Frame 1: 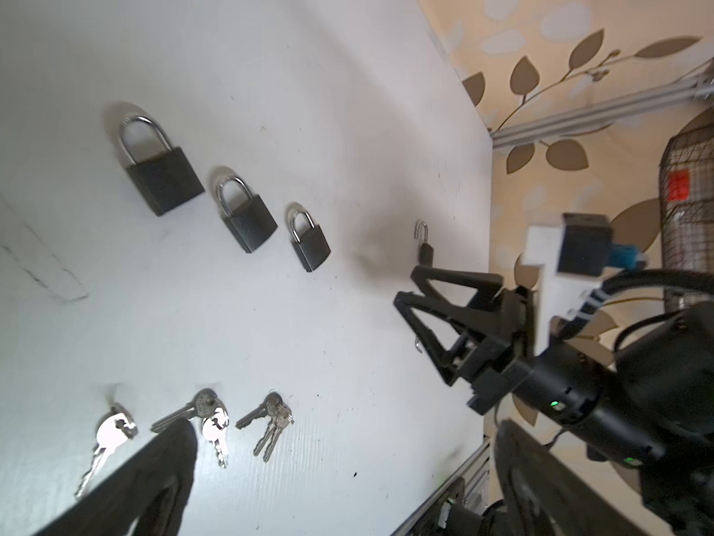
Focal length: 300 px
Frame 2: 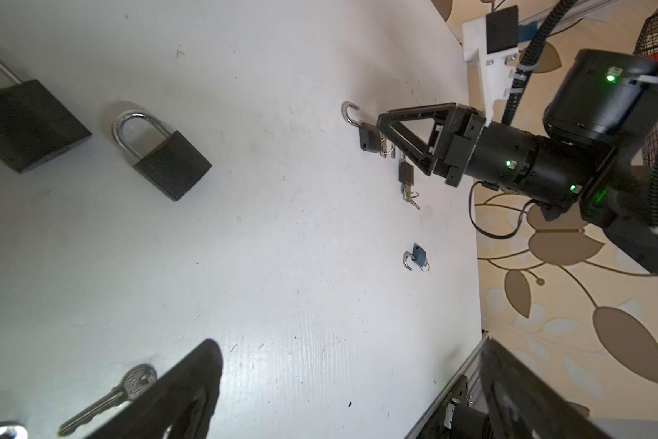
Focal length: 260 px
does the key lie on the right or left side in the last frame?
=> left
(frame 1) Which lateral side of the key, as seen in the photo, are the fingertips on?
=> right
